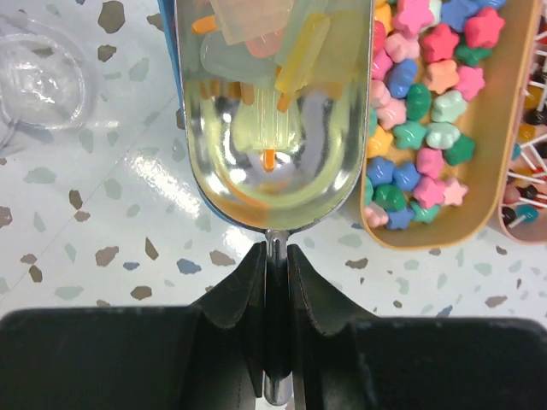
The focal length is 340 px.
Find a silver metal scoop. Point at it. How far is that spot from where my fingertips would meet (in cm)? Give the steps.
Where the fingertips would meet: at (277, 250), depth ~ 14.9 cm
Silver metal scoop: at (279, 201), depth ~ 12.2 cm
Forward = object depth - fingertip depth = 12.2 - 14.9 = -2.7 cm
Right of the fingertips ~ 0.1 cm
Down from the fingertips ~ -2.1 cm
Total distance = sqrt(forward**2 + right**2 + down**2) = sqrt((-2.7)**2 + 0.1**2 + (-2.1)**2) = 3.4 cm
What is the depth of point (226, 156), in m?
0.119
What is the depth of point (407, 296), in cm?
30.1
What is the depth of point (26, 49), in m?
0.200
